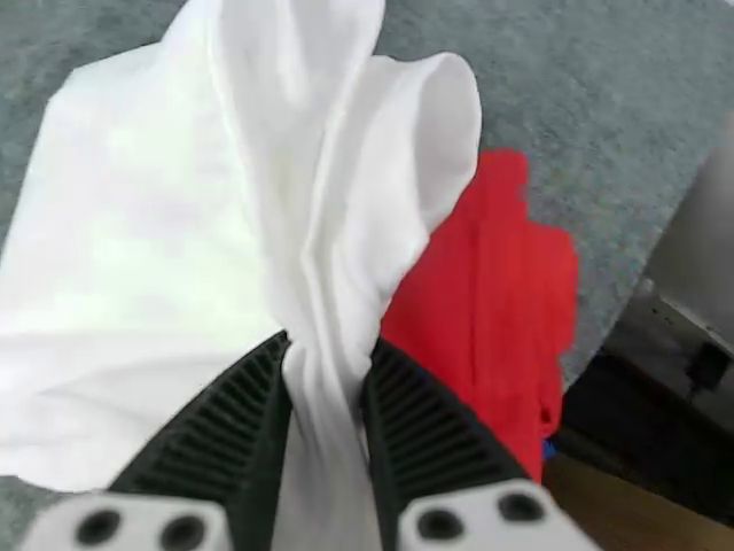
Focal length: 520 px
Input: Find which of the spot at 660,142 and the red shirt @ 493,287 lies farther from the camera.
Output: spot at 660,142
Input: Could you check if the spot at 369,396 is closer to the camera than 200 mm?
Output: Yes.
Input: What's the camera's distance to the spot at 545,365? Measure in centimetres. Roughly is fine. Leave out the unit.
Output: 21
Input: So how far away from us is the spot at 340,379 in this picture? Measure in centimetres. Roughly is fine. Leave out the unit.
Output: 12
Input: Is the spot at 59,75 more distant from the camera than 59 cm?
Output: No.
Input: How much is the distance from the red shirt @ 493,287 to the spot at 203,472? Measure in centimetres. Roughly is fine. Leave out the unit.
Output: 15
